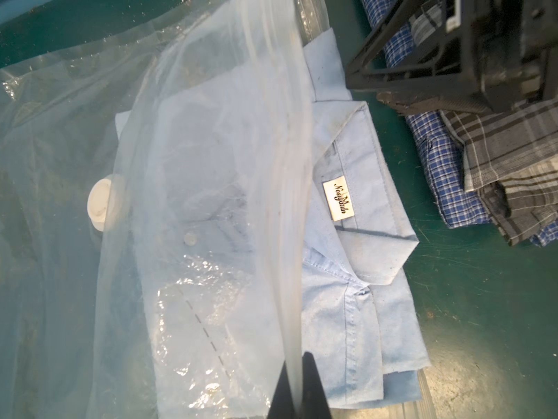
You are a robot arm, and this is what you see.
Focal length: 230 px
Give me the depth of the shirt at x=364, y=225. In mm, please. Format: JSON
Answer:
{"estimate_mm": 189}
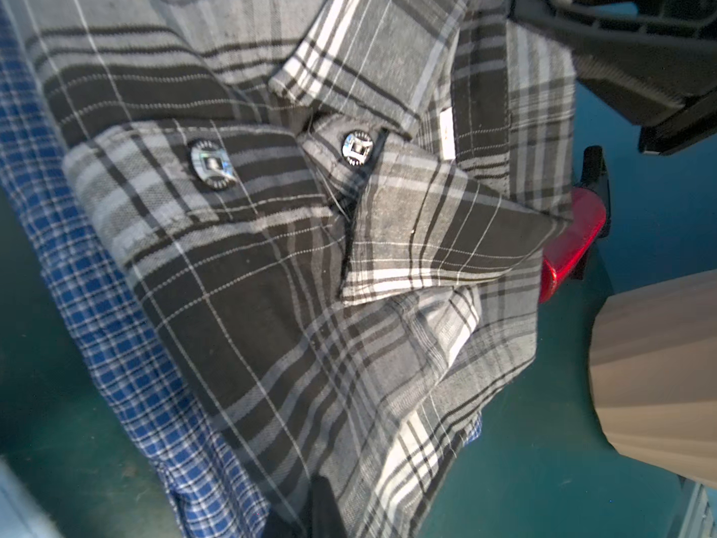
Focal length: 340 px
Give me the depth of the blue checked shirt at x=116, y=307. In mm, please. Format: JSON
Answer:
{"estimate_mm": 95}
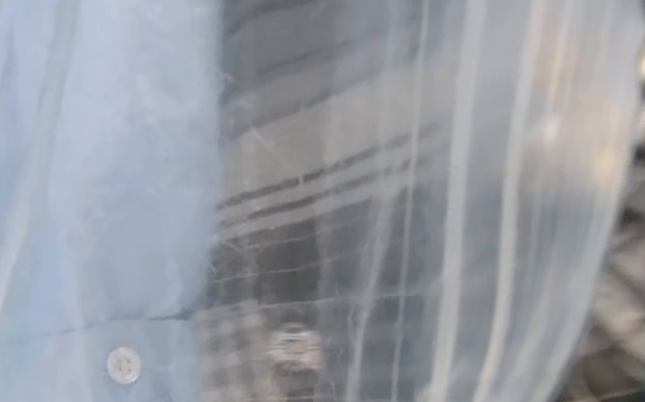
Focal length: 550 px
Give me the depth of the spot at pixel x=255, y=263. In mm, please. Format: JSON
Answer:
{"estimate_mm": 155}
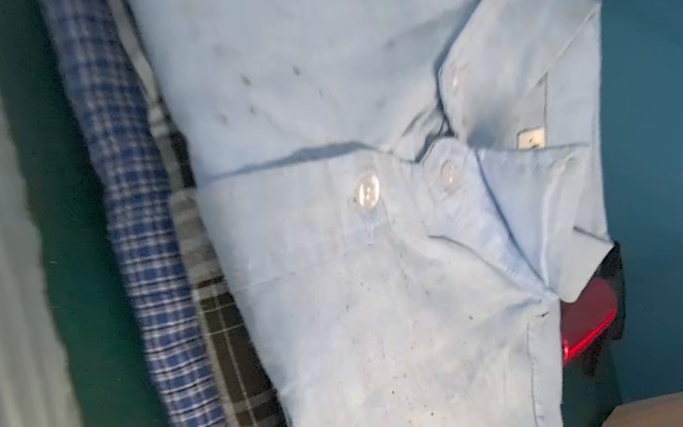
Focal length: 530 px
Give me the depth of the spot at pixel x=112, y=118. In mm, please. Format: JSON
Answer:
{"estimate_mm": 179}
